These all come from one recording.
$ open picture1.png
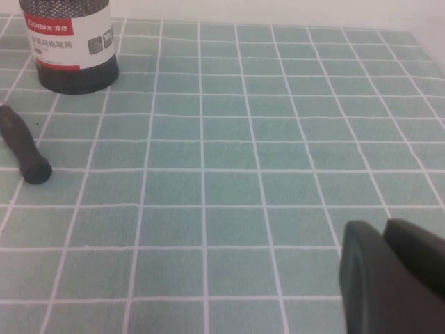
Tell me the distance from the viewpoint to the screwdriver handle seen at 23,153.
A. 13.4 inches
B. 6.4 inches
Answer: A
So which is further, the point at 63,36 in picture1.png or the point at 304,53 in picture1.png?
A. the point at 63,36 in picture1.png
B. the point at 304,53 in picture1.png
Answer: B
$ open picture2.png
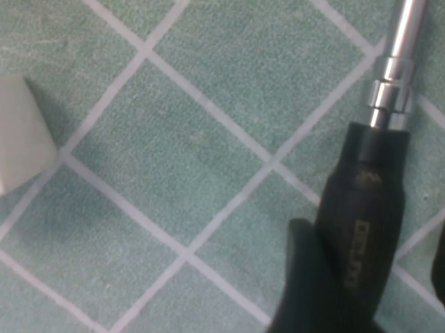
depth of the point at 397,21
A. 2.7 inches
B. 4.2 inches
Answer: B
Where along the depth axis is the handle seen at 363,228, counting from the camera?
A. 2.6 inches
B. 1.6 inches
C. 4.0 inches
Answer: C
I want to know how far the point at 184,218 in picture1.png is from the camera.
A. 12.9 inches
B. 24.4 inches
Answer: A
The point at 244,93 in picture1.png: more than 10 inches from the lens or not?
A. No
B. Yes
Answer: B
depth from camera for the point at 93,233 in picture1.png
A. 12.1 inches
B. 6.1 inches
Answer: A
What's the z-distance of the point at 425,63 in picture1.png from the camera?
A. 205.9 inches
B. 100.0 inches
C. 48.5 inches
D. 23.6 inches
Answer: D
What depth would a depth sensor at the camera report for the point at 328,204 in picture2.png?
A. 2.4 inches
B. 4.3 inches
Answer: B
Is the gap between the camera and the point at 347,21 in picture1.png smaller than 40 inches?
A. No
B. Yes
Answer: B
